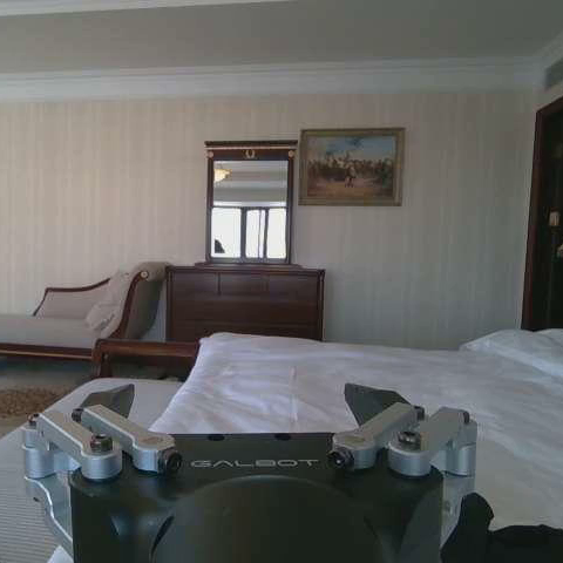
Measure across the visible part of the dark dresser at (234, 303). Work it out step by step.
True span ≈ 113.0 cm
Endpoints: (167, 303), (323, 303)
Span in pixels = 323 − 167 = 156 px
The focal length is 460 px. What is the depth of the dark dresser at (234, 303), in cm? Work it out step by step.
Distance from the camera = focal length × true span ÷ span in pixels = 460 × 113.0 ÷ 156 = 333.2 cm
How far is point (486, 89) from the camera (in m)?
3.464
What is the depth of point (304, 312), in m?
3.297
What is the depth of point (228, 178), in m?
3.733
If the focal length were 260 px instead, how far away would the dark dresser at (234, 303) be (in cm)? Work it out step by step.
Distance from the camera = focal length × true span ÷ span in pixels = 260 × 113.0 ÷ 156 = 188.3 cm
